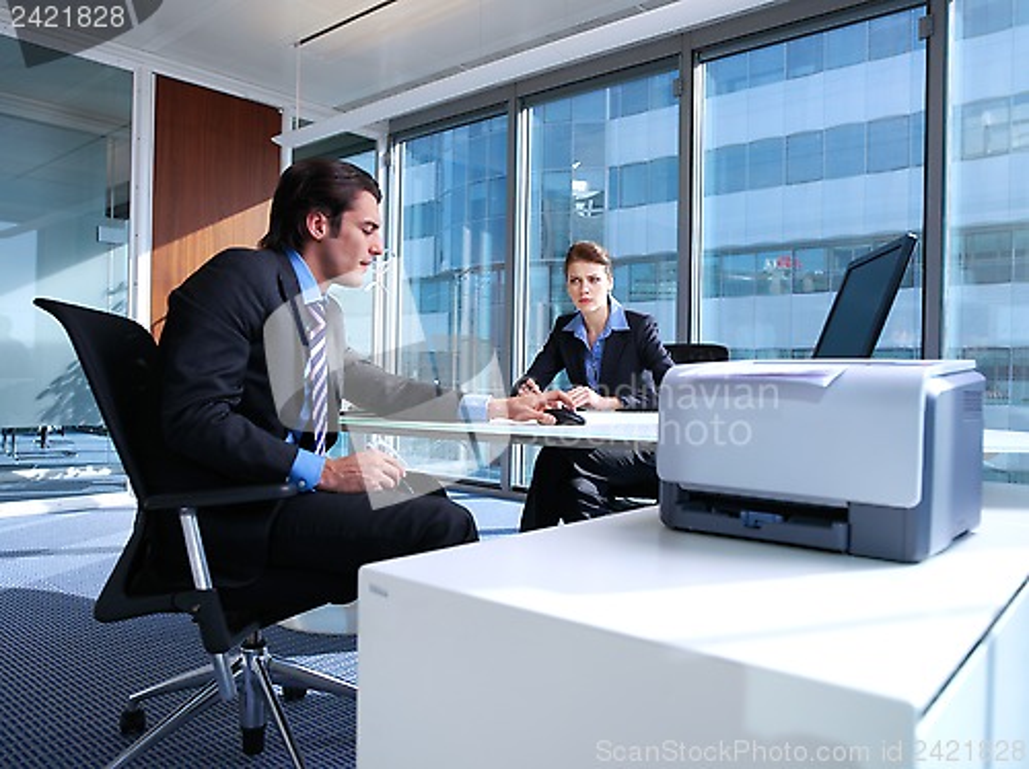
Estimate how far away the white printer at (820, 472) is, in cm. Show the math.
Opposite edges: (656, 460), (983, 460)
Physical span ≈ 38.0 cm
Span in the image = 983 - 656 = 327 px
Focal length ≈ 800 px
Depth = focal length · physical span / span in the image = 800 · 38.0 / 327 = 93.0 cm
